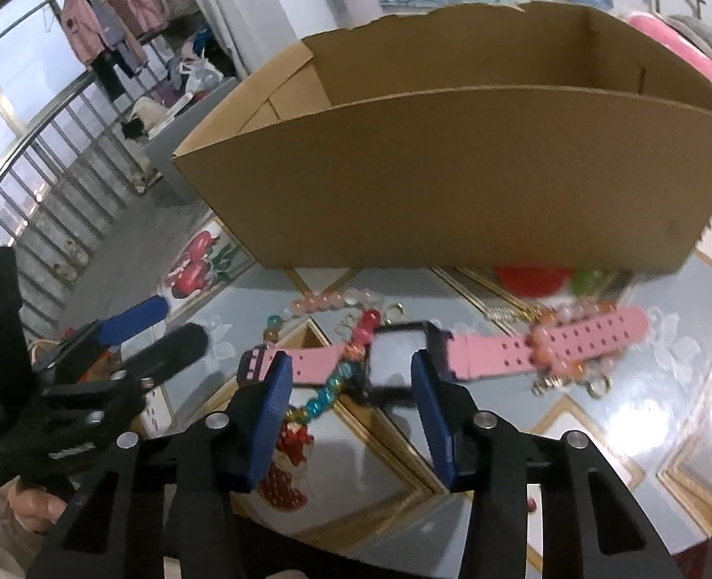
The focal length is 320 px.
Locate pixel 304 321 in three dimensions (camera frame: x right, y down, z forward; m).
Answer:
(-0.032, 0.020, 0.192)

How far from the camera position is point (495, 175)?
11.4 centimetres

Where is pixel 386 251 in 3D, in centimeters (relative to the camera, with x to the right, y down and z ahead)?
(1.7, -2.1, 17.8)

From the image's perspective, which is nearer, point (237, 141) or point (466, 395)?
point (466, 395)

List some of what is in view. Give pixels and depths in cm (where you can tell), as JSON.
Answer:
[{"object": "barred window", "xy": [11, 113]}, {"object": "counter", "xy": [656, 408]}, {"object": "pink watch", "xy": [496, 351], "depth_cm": 13.7}, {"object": "cardboard box", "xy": [450, 191], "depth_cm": 12.9}]

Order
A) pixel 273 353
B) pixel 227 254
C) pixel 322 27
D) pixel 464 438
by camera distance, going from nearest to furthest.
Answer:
pixel 464 438 → pixel 273 353 → pixel 227 254 → pixel 322 27

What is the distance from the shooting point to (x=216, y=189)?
0.543ft

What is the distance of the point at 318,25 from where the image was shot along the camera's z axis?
132.5cm

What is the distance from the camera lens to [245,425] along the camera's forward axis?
7.8 centimetres

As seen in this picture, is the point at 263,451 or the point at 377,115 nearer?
the point at 263,451

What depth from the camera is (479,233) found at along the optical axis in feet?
0.48

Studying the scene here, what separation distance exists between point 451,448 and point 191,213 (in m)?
1.50

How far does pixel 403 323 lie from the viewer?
0.15 meters

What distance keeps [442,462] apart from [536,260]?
122mm

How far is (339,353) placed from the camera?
6.24 inches

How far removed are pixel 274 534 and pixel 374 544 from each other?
0.177 ft

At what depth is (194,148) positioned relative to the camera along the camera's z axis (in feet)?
0.52

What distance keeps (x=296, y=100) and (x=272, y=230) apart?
0.448ft
